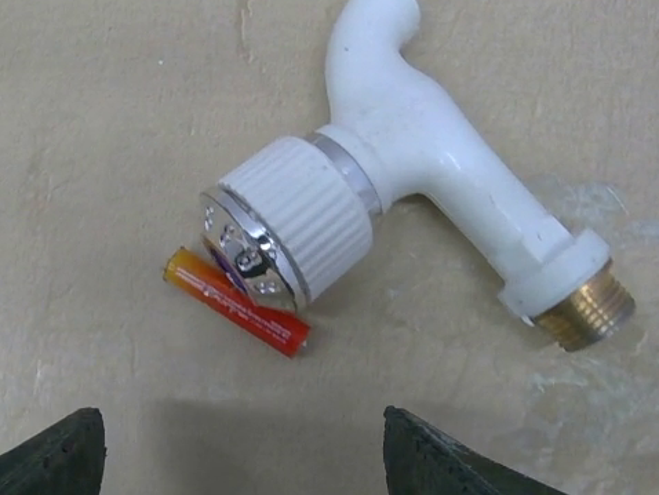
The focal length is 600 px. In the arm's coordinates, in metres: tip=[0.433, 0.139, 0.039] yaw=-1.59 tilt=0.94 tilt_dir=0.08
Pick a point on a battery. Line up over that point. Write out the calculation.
Battery: pixel (276, 331)
Going straight down, the gripper lands at: (253, 420)
Error right in the image: about 0.008 m
Error up in the image: about 0.024 m
Image right, in the arm's axes = (cos(yaw), sin(yaw)) = (cos(-1.59), sin(-1.59)) = (-0.019, -1.000)
Image up, in the arm's axes = (-sin(yaw), cos(yaw)) = (1.000, -0.019)
Move = error right * image right + error up * image up = 0.008 * (-0.019, -1.000) + 0.024 * (1.000, -0.019) = (0.024, -0.008) m
Target = tip + move = (0.433, 0.139) + (0.024, -0.008) = (0.457, 0.131) m
Length of the move = sqrt(0.024^2 + (-0.008)^2) = 0.025 m
Lined up to begin with (within 0.02 m)? 0.025 >= 0.02, so no
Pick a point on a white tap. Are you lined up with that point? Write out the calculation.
White tap: pixel (428, 159)
Going straight down, the gripper lands at: (253, 420)
Error right in the image: about 0.046 m
Error up in the image: about 0.065 m
Image right, in the arm's axes = (cos(yaw), sin(yaw)) = (cos(-1.59), sin(-1.59)) = (-0.019, -1.000)
Image up, in the arm's axes = (-sin(yaw), cos(yaw)) = (1.000, -0.019)
Move = error right * image right + error up * image up = 0.046 * (-0.019, -1.000) + 0.065 * (1.000, -0.019) = (0.064, -0.047) m
Target = tip + move = (0.433, 0.139) + (0.064, -0.047) = (0.497, 0.092) m
Length of the move = sqrt(0.064^2 + (-0.047)^2) = 0.079 m
Lined up (within 0.02 m)? 0.079 >= 0.02, so no
